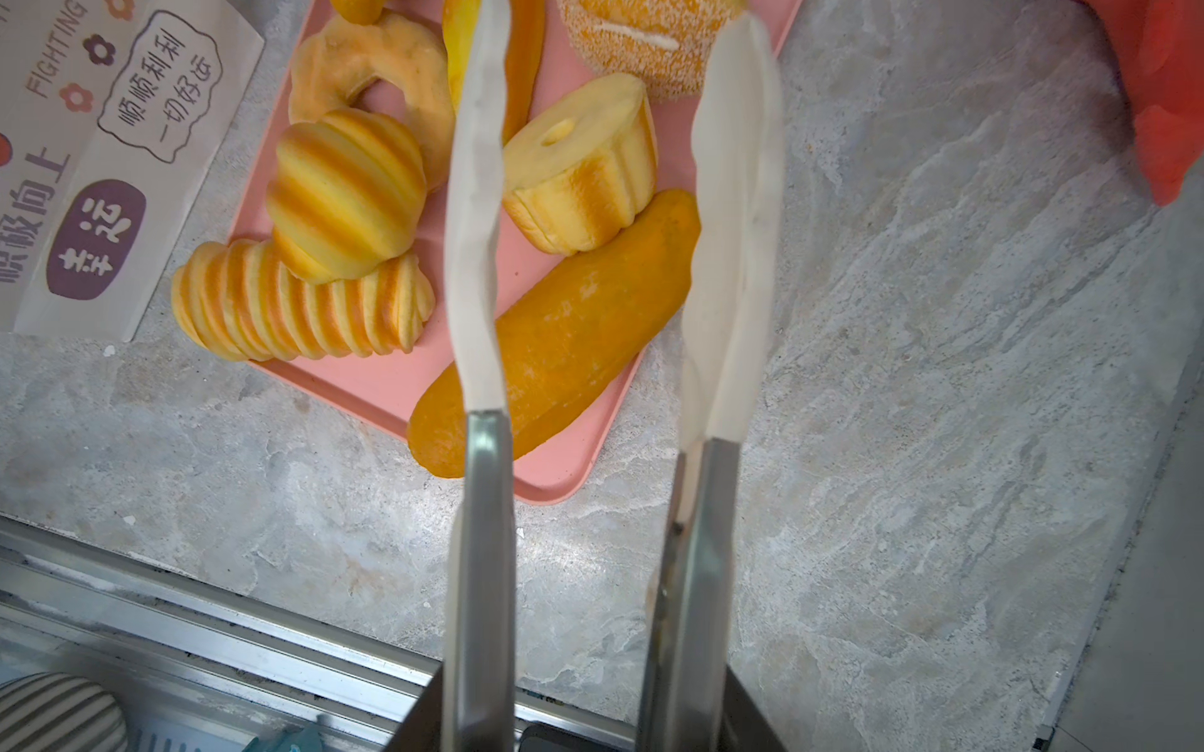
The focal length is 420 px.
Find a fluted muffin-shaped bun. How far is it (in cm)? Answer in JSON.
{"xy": [583, 152], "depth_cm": 19.2}
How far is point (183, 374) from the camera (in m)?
0.291
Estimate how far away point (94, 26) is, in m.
0.212
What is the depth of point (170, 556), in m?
0.300
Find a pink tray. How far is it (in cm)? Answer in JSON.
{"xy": [374, 387], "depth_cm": 28.4}
